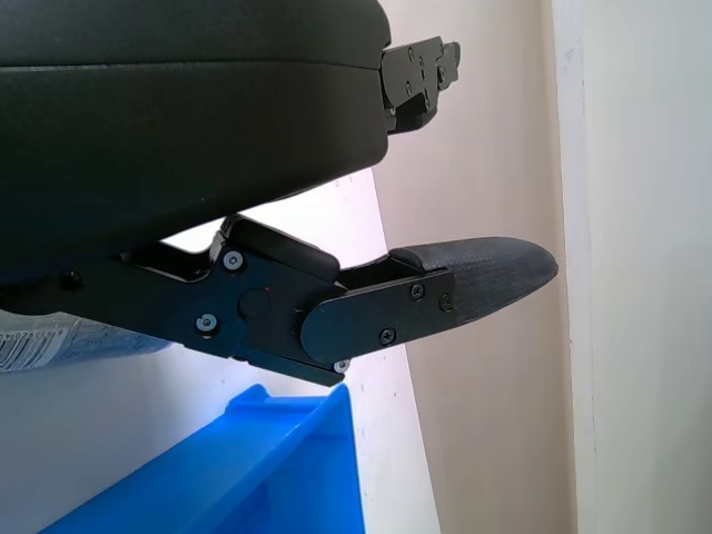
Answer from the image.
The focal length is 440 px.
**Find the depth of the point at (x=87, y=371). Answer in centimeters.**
19.4 centimeters

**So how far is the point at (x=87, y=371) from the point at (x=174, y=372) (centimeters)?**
5.2 centimeters

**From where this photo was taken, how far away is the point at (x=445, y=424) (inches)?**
25.0 inches

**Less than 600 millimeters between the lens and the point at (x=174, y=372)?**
Yes

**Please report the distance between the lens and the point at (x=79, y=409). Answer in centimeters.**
19.0 centimeters

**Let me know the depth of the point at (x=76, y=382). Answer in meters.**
0.189 meters

